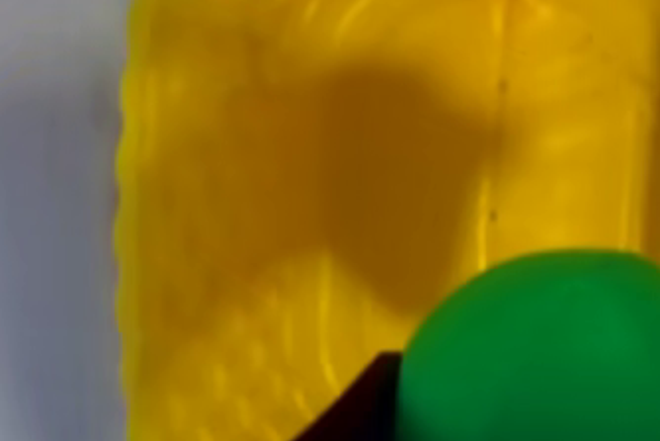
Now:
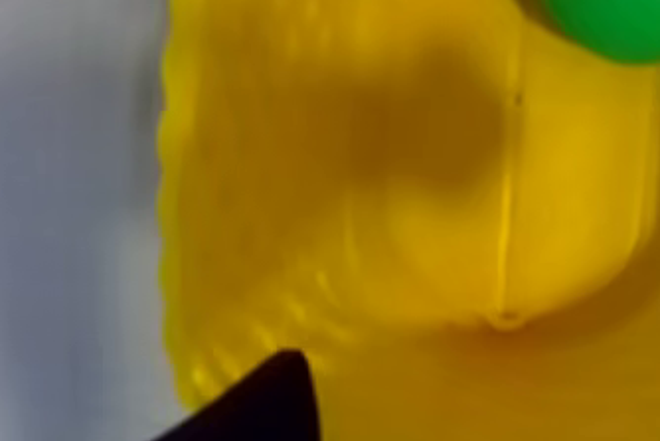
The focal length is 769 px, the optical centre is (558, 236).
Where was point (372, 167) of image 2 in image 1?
[349, 279]
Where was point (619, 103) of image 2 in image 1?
[598, 214]
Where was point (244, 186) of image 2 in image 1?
[212, 323]
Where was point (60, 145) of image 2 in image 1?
[44, 246]
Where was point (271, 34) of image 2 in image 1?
[234, 167]
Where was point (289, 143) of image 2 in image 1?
[260, 269]
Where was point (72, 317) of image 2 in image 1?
[62, 412]
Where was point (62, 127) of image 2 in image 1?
[45, 228]
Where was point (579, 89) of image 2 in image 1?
[557, 200]
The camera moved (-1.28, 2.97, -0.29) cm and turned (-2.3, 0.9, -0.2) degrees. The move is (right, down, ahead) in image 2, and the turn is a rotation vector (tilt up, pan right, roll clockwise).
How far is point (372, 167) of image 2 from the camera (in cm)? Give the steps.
In image 1: (349, 279)
Lens distortion: too large to triangulate
Depth by eye ~ 27.3 cm
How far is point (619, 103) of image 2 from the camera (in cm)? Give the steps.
In image 1: (598, 214)
Lens distortion: small
With the camera's turn undone = (598, 214) rotated by (2.3, -0.9, 0.2) degrees = (586, 183)
Parallax in y = 183 - 103 = 80 px
Pixels from centre = 183 - 236 = -53 px
Depth = (focal length * move down - pixels from centre * move ahead) / parallax = (769 * 2.97 - (-53) * (-0.29)) / 80 = (2283.93 - 15.37) / 80 = 2268.56 / 80 = 28.4 cm
